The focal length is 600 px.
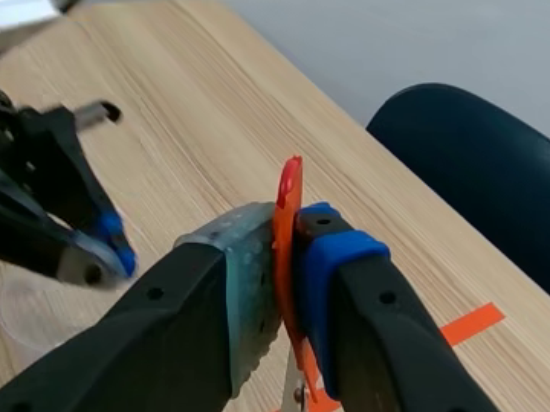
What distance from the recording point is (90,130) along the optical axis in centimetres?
64.4

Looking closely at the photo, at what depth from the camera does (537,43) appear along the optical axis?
0.926 m

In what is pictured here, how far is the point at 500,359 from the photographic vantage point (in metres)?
0.481

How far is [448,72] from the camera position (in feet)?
3.200

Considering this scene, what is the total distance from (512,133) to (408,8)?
1.190 ft

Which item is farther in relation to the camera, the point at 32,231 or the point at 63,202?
the point at 63,202

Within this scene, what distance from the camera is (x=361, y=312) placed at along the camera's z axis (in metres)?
0.086

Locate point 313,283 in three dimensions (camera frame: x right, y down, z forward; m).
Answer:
(0.007, 0.014, 0.109)

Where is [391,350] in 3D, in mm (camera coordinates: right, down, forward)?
(15, 18, 75)

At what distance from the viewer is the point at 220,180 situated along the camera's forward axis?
2.008 feet

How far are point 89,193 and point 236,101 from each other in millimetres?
429

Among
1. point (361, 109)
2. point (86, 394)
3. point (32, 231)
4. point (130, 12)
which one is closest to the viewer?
point (86, 394)

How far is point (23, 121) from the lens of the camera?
0.315m

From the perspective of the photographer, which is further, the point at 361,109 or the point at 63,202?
the point at 361,109

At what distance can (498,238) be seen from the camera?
62.4cm

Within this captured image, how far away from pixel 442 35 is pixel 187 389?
3.079 ft

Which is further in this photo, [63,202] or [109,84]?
[109,84]

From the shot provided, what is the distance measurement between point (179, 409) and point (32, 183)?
10.54 inches

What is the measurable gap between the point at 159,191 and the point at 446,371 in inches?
21.03

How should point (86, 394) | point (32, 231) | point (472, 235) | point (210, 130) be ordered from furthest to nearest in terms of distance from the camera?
1. point (210, 130)
2. point (472, 235)
3. point (32, 231)
4. point (86, 394)

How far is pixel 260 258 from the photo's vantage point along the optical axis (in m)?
0.115

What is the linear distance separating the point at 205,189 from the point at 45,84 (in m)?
0.241

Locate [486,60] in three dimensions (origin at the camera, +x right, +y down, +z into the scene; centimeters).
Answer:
(34.8, -24.1, 95.4)
